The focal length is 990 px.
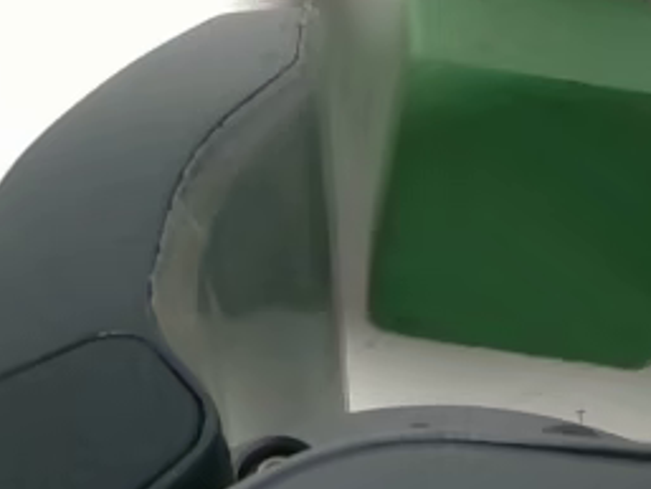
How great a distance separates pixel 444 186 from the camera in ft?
0.409

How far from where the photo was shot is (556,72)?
0.119 m

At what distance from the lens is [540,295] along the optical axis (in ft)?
0.432

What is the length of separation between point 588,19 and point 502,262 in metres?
0.037

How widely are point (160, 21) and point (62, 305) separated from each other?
0.089m

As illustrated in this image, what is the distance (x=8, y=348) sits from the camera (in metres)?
0.076

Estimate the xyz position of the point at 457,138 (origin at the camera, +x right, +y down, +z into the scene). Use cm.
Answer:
(1.6, -1.3, 12.1)

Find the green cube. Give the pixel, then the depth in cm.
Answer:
(550,168), 12.3 cm

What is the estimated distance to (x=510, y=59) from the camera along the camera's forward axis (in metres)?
0.121

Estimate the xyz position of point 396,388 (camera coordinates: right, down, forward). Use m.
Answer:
(0.013, 0.027, 0.193)

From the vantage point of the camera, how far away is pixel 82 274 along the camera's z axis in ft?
0.267

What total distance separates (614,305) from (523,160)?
0.024 metres

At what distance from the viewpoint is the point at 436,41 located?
0.404 feet

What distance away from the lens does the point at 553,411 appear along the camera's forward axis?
0.634 ft
